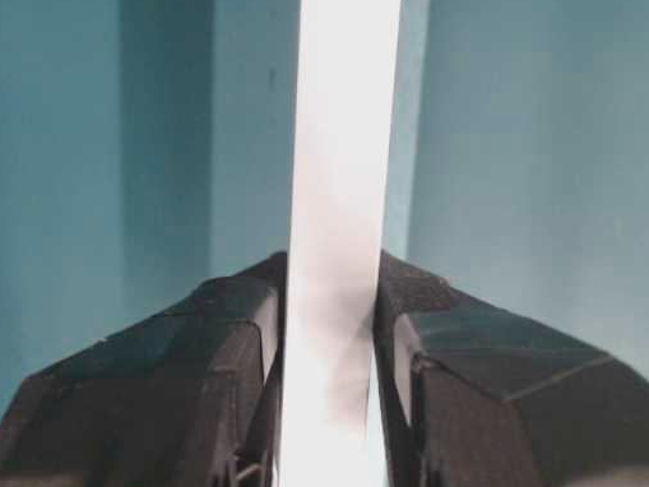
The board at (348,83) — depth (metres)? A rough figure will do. 0.11 metres.
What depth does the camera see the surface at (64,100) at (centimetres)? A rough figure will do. 30 centimetres.
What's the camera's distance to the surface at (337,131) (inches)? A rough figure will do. 4 inches.
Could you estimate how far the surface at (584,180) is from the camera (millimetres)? 309 millimetres.
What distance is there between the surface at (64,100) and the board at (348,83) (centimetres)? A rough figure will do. 22 centimetres.
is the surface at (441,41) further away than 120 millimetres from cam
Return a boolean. True
